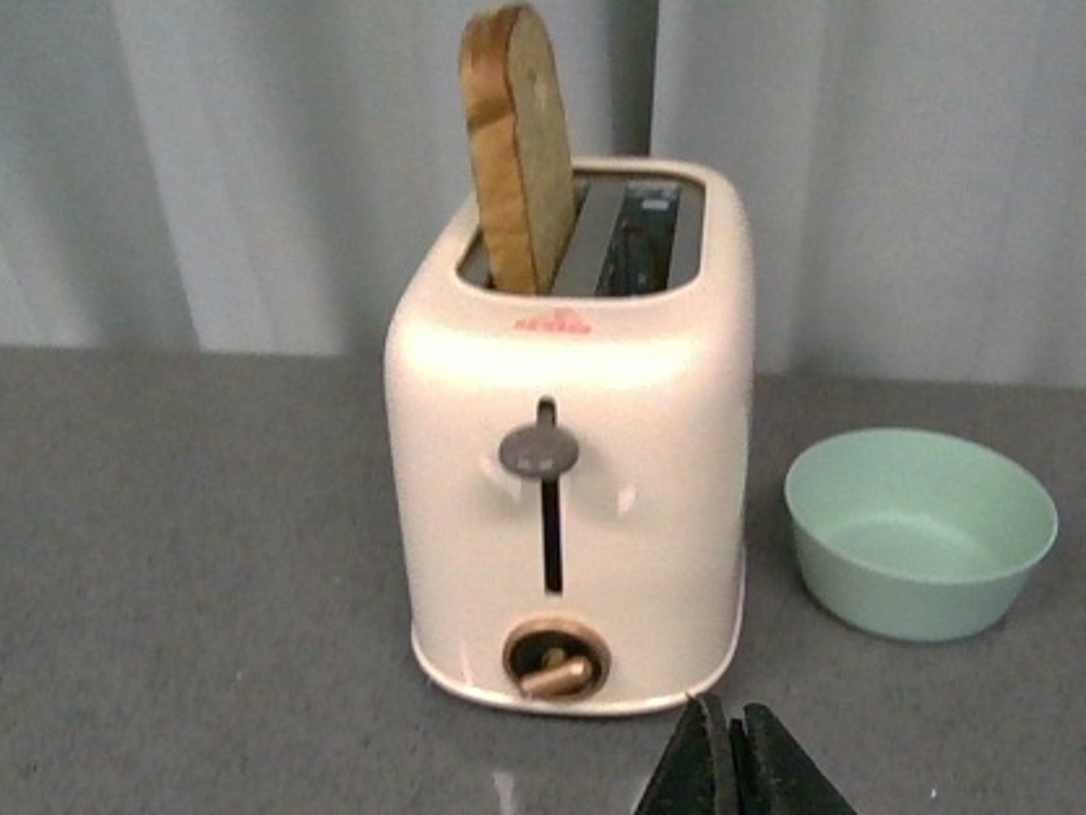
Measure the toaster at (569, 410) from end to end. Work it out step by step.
Physical size ≈ 17.9 cm
Opposite edges: (569, 243), (569, 714)
Size in pixels = 714 - 243 = 471 px
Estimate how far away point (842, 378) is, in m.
0.68
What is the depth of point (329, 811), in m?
0.37
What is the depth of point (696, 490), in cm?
34.5
